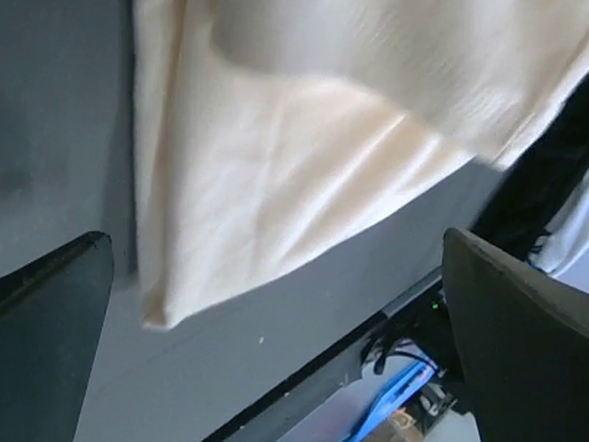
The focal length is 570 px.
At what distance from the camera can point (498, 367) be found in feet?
0.378

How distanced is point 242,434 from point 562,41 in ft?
1.454

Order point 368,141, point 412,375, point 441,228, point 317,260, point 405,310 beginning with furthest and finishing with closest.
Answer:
1. point 412,375
2. point 405,310
3. point 441,228
4. point 317,260
5. point 368,141

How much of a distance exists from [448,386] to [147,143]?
1.857 feet

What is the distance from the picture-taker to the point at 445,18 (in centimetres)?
13.9

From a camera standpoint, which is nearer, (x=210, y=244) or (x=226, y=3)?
(x=226, y=3)

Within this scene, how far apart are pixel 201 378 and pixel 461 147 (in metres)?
0.240

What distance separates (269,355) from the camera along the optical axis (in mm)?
415

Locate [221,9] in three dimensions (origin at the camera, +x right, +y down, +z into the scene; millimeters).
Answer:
(-17, -49, 129)

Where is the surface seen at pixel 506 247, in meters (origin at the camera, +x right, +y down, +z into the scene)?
(0.219, 0.027, 0.599)

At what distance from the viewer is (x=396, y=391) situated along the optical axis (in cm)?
103.6

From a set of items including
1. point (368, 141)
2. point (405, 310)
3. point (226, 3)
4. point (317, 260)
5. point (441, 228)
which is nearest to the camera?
point (226, 3)

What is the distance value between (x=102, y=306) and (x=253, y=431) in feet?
1.372

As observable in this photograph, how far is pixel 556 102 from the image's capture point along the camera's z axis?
15.4cm

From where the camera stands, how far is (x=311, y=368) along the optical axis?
549 millimetres

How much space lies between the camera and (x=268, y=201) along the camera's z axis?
190 mm

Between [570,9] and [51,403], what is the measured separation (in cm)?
15.0

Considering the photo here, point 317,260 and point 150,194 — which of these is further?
point 317,260

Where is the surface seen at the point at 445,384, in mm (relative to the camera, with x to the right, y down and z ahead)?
(165, 178, 647)

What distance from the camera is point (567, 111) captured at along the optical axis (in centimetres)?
52.5

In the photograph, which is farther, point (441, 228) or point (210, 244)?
point (441, 228)

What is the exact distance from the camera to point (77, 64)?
0.131 meters

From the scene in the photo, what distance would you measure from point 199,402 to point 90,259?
266 millimetres
